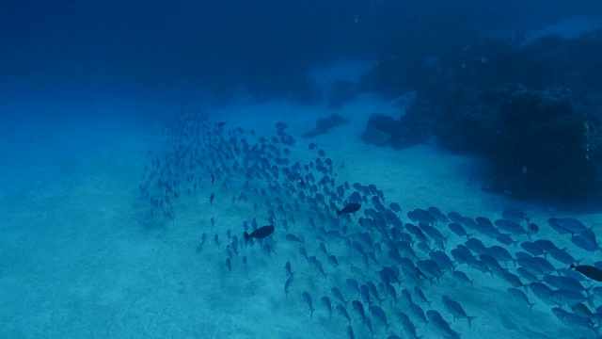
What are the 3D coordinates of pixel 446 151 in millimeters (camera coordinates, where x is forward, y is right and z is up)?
(15727, 7288, 920)

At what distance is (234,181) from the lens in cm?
1428

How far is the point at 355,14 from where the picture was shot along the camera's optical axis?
57.8 metres

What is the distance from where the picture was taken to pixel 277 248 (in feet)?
30.7

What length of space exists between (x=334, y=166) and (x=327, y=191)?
17.5 feet

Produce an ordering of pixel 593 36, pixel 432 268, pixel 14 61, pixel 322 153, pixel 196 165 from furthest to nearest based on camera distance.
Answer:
1. pixel 14 61
2. pixel 593 36
3. pixel 196 165
4. pixel 322 153
5. pixel 432 268

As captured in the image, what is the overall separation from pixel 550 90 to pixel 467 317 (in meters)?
9.88

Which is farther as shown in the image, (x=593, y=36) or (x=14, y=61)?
(x=14, y=61)

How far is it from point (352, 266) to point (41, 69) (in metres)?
70.1

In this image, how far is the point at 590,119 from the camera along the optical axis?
10.1 m

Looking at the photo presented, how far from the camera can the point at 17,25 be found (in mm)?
59375

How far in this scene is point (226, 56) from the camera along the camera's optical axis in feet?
170

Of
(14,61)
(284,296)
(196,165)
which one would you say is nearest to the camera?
(284,296)

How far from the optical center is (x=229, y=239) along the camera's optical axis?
32.3 feet

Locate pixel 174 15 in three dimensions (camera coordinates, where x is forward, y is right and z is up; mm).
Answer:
(77750, -31367, 38130)

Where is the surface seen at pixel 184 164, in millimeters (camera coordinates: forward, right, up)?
(17328, -6419, 286)

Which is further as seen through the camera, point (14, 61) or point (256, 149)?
point (14, 61)

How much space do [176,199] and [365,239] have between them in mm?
8572

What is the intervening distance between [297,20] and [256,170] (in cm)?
5223

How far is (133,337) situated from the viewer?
6875mm

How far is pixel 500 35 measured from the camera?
33.3 m

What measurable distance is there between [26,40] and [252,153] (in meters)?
70.9
